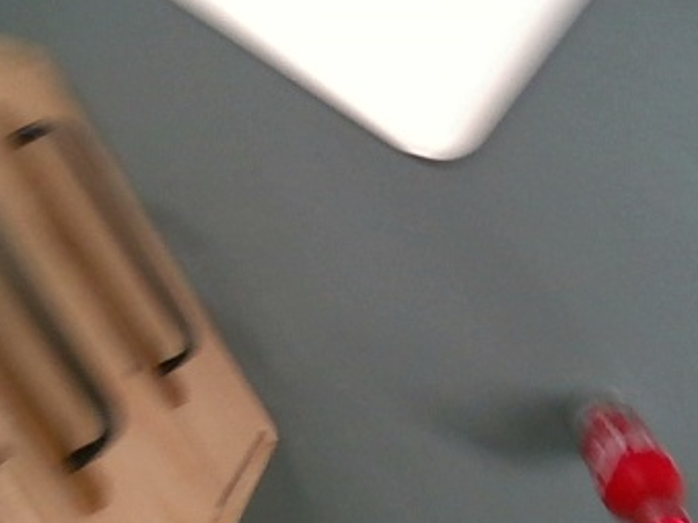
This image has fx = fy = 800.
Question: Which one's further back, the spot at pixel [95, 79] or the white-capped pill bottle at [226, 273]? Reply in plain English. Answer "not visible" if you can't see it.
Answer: not visible

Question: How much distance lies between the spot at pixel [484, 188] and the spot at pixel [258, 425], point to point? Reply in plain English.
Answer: Estimated: 24.5cm.

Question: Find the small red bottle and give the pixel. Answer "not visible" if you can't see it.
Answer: [637, 486]

